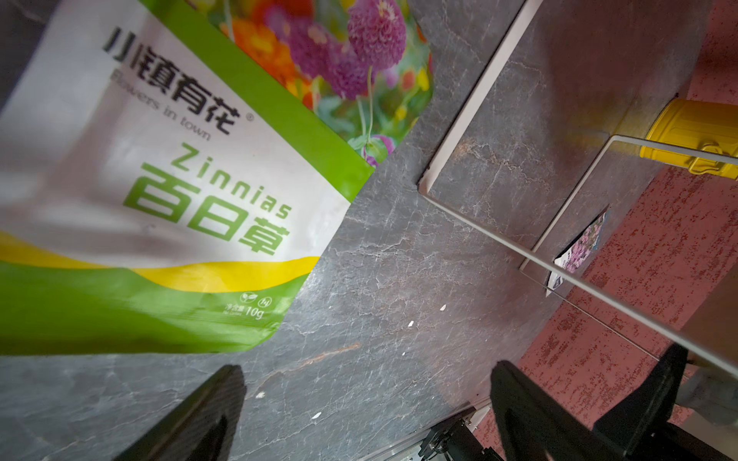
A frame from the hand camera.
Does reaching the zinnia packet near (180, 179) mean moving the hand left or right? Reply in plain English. The zinnia packet near (180, 179) is positioned to the gripper's left.
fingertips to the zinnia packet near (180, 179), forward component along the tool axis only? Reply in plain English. Only counting the approach direction, the zinnia packet near (180, 179) is forward of the fingertip plane by 1.0 inches.
